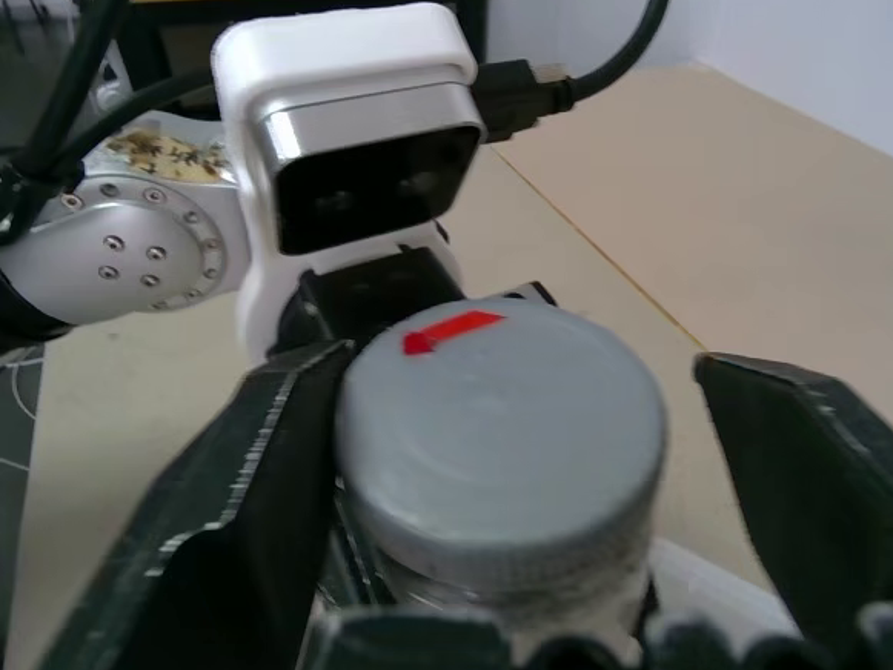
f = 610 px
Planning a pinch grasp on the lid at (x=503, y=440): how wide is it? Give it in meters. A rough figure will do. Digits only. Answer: 0.04
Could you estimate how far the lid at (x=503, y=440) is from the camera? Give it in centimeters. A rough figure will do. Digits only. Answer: 8
